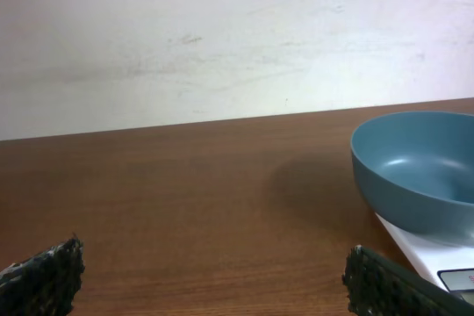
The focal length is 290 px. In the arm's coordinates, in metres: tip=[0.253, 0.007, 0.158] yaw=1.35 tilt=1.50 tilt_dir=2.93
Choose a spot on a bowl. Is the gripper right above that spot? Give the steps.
Bowl: at (426, 153)
Going straight down, the gripper lands: below the picture
Error right in the picture: about 0.237 m
Error up in the picture: about 0.233 m
Picture right, in the arm's axes = (cos(yaw), sin(yaw)) = (cos(1.35), sin(1.35)) = (0.219, 0.976)
Picture up, in the arm's axes = (-sin(yaw), cos(yaw)) = (-0.976, 0.219)
Move = error right * picture right + error up * picture up = 0.237 * (0.219, 0.976) + 0.233 * (-0.976, 0.219) = (-0.176, 0.282) m
Goal = tip + move = (0.253, 0.007) + (-0.176, 0.282) = (0.077, 0.289) m
Distance to move = sqrt((-0.176)^2 + 0.282^2) = 0.332 m
Lined up (within 0.02 m)? 0.332 >= 0.02, so no
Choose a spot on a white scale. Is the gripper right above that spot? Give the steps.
White scale: at (459, 268)
Going straight down, the gripper lands: below the picture
Error right in the picture: about 0.193 m
Error up in the picture: about 0.100 m
Picture right, in the arm's axes = (cos(yaw), sin(yaw)) = (cos(1.35), sin(1.35)) = (0.219, 0.976)
Picture up, in the arm's axes = (-sin(yaw), cos(yaw)) = (-0.976, 0.219)
Move = error right * picture right + error up * picture up = 0.193 * (0.219, 0.976) + 0.100 * (-0.976, 0.219) = (-0.055, 0.210) m
Goal = tip + move = (0.253, 0.007) + (-0.055, 0.210) = (0.198, 0.217) m
Distance to move = sqrt((-0.055)^2 + 0.210^2) = 0.217 m
Lined up (within 0.02 m)? 0.217 >= 0.02, so no
